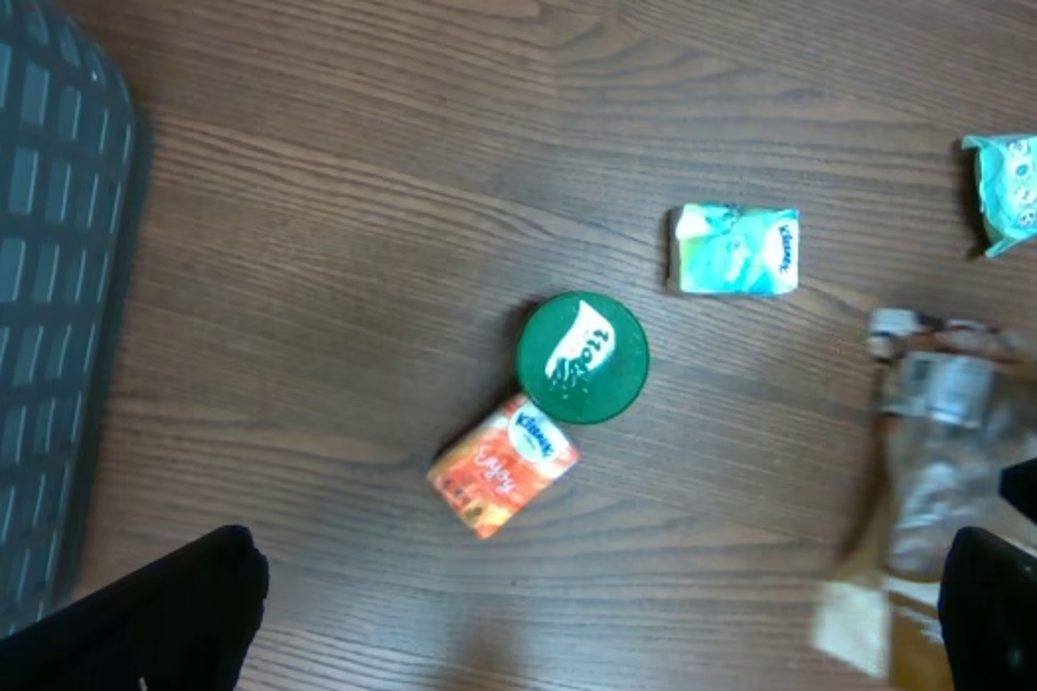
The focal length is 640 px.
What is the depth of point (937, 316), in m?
0.417
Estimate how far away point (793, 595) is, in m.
0.411
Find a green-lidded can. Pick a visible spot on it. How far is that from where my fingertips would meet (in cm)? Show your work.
Where the fingertips would meet: pixel (568, 564), depth ≈ 9.5 cm
Green-lidded can: pixel (583, 358), depth ≈ 30.8 cm
Ahead = object depth - fingertip depth = 30.8 - 9.5 = 21.3 cm
Right of the fingertips ≈ 0.5 cm
Down from the fingertips ≈ -2.4 cm
Distance = sqrt(ahead^2 + right^2 + down^2) = sqrt(21.3^2 + 0.5^2 + (-2.4)^2) = 21.4 cm
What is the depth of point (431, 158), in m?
0.382
